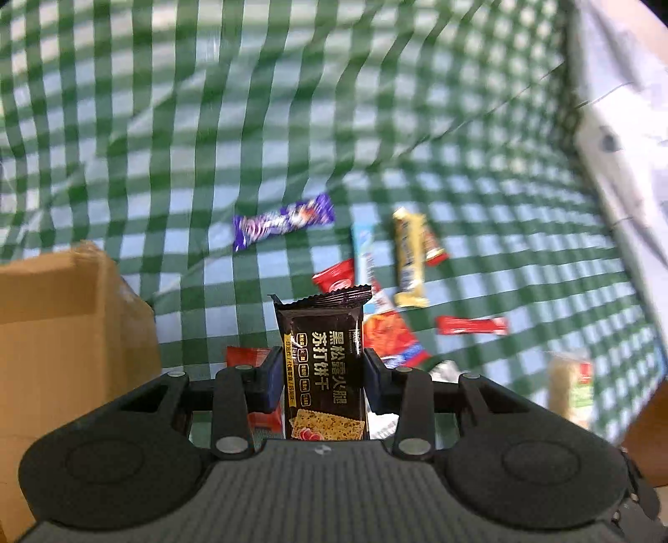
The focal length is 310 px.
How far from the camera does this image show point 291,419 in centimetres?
13.9

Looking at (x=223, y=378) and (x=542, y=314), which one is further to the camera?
(x=542, y=314)

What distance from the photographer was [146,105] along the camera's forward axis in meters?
0.30

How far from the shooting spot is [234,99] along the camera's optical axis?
1.028ft

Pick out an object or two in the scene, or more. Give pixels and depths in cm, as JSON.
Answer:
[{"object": "purple bar", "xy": [284, 222], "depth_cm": 33.4}, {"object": "cardboard box", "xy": [63, 326], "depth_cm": 23.1}, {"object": "black cracker packet", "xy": [324, 355], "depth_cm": 14.3}, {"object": "red-orange pouch", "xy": [388, 334], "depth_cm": 30.8}, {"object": "yellow bar", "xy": [409, 259], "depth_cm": 33.3}]

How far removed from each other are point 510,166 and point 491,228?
0.615 feet

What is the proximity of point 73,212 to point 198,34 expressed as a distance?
274mm

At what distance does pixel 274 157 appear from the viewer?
36.0 cm

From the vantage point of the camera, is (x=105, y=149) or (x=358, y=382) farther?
(x=105, y=149)

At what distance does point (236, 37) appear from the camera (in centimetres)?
28.3

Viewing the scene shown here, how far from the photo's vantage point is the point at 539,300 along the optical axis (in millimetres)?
356

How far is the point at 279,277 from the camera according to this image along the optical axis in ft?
1.06

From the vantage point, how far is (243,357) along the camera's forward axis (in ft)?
0.91

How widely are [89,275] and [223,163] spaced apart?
0.22 m

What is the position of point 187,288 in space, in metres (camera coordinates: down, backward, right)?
(0.010, -0.303, -0.144)

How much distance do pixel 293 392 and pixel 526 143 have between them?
63.9 centimetres

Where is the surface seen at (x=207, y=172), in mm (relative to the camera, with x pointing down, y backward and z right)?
(-130, -347, -145)

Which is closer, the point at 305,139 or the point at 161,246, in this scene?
the point at 161,246
